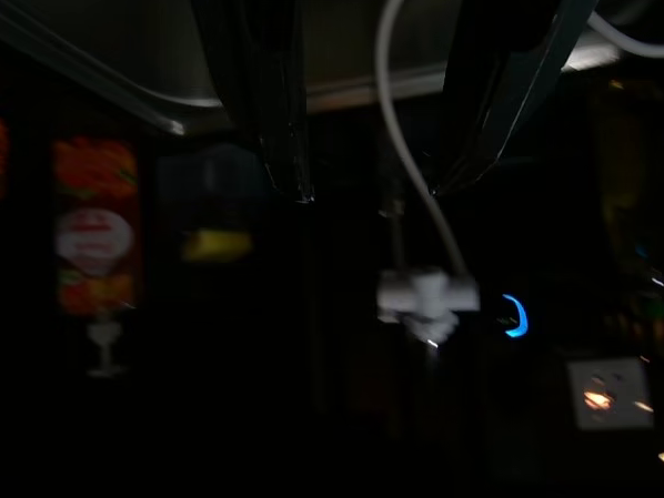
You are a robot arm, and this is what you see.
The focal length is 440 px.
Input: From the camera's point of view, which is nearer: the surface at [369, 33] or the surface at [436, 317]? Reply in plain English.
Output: The surface at [436, 317], I think.
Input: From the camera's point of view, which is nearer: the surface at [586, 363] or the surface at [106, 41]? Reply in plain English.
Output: The surface at [106, 41], I think.
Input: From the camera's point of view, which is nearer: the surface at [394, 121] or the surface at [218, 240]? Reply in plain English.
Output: The surface at [394, 121], I think.
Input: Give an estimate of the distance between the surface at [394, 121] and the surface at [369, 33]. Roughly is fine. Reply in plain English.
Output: 10 centimetres or so.
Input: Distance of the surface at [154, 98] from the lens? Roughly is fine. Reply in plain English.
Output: That's 50 centimetres.
